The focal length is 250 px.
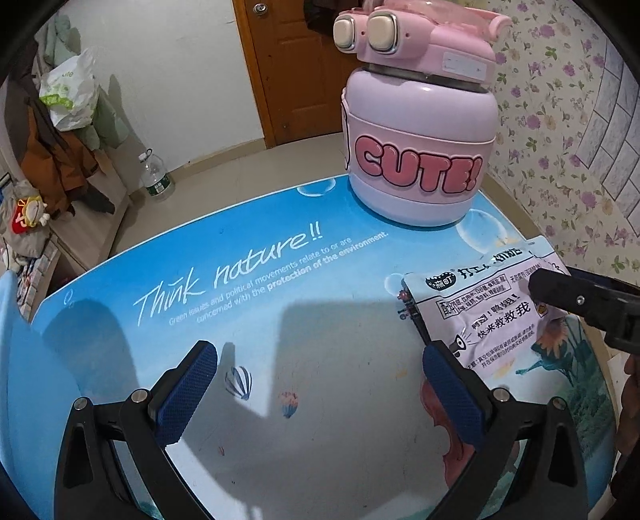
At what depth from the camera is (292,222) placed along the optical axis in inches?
7.14

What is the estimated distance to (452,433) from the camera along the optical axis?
8.7cm

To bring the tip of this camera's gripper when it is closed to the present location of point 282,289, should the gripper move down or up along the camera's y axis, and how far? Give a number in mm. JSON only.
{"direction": "up", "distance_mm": 24}

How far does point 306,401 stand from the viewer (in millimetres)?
107

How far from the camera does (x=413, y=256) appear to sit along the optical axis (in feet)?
0.496

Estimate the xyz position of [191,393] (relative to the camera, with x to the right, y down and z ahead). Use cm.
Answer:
(-5.0, 4.8, 7.8)

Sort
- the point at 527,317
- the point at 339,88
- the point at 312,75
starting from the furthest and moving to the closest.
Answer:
the point at 339,88 > the point at 312,75 > the point at 527,317

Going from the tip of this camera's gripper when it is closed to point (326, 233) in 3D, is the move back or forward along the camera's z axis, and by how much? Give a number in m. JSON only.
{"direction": "forward", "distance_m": 0.040}

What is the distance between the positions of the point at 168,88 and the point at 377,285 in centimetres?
150.2

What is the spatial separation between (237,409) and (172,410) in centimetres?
5.0

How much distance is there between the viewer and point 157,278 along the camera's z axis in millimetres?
164

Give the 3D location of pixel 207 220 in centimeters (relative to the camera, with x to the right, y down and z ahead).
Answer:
(-9.8, -4.4, 19.7)

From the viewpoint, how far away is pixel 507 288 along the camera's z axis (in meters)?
0.117

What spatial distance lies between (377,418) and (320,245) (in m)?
0.112

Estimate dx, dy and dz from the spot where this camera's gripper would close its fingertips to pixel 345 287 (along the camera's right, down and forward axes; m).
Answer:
(0.016, -0.025, 0.013)

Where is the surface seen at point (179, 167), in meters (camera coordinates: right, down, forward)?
(-0.885, -0.654, 1.277)

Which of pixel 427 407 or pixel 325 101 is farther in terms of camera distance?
pixel 325 101

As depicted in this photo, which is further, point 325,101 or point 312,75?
point 325,101

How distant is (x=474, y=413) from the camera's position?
59 millimetres

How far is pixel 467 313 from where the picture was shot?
0.379 feet

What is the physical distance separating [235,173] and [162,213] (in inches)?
18.91

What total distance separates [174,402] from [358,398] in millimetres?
81

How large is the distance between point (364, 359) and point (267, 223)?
0.122 metres

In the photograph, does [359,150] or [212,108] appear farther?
[212,108]

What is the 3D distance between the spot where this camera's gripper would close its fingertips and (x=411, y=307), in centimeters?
5.4

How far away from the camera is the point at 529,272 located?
0.121 m

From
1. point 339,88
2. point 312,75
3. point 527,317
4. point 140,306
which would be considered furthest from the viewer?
point 339,88
